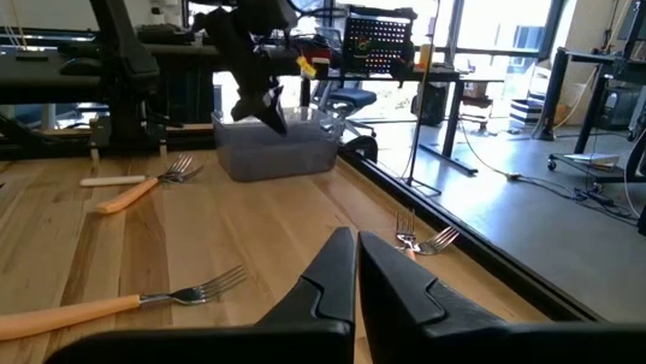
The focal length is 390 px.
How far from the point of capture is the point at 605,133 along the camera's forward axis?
13.839ft

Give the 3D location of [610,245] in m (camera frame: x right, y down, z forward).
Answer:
(1.684, 0.371, 2.259)

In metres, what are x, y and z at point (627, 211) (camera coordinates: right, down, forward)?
(2.125, 0.206, 2.687)

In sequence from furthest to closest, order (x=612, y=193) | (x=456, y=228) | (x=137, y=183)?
(x=612, y=193)
(x=137, y=183)
(x=456, y=228)

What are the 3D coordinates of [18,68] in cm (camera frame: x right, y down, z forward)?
(-78.8, -29.4, 100.6)

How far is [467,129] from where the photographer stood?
4477 mm

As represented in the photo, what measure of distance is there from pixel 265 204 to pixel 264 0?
27.6 cm

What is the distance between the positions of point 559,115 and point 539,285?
16.091ft

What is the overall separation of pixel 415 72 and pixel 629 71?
5.049 ft

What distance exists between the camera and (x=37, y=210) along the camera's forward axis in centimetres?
47.5

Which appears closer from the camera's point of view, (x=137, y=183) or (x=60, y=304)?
(x=60, y=304)

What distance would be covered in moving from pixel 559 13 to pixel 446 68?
2.58 meters

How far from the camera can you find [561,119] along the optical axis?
4.49 meters

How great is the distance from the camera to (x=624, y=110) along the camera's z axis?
4614mm

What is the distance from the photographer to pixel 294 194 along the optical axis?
22.70 inches

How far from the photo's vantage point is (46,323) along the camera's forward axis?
30.0 cm

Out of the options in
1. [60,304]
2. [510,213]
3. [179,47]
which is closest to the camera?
[60,304]

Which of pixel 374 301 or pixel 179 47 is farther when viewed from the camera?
pixel 179 47

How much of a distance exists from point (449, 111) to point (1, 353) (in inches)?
138.08

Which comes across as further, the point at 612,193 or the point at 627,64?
the point at 612,193

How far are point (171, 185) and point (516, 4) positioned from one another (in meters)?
4.96

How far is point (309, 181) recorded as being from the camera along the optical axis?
0.63 meters

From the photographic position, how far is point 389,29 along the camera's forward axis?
2496 mm
